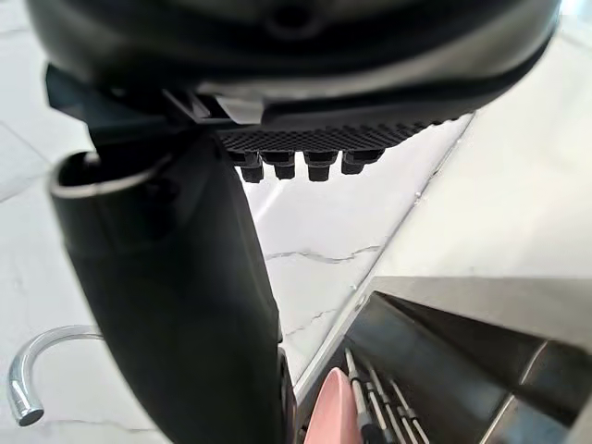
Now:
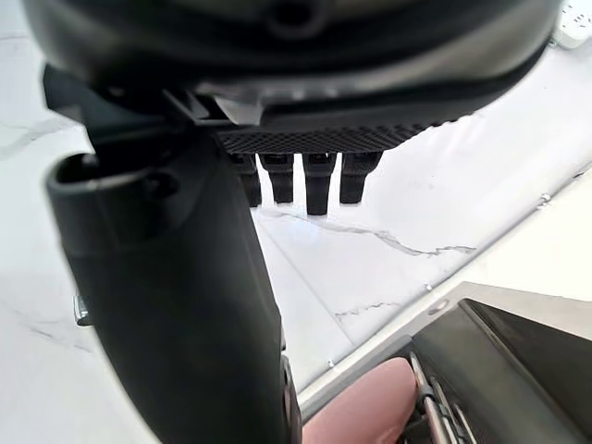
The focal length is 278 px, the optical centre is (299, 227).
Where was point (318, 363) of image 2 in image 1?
hidden
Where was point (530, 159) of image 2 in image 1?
[400, 166]
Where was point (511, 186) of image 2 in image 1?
[392, 190]
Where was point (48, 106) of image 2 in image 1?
on the gripper
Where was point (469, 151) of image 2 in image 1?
hidden
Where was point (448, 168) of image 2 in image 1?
[344, 186]
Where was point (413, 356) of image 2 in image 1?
[347, 351]
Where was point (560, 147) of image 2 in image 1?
[418, 153]
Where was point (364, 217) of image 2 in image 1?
[289, 242]
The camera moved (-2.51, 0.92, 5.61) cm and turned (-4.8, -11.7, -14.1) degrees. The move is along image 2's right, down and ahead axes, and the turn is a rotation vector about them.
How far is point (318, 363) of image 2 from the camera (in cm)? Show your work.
Same point in image 1: hidden, so can't triangulate
Estimated depth ≈ 47.5 cm
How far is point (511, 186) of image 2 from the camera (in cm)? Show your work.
Same point in image 1: (392, 190)
Lens distortion: small
With the camera's turn undone = (392, 190) rotated by (4.8, 11.7, 14.1) degrees = (472, 195)
Shift in x = 472 - 511 = -39 px
Pixels from centre = 472 - 299 = 173 px
Depth = (focal length × move right - pixels from centre × move ahead) / shift = (278 × (-2.51) - 173 × 5.61) / (-39) = (-697.78 - 970.53) / (-39) = -1668.31 / (-39) = 42.8 cm
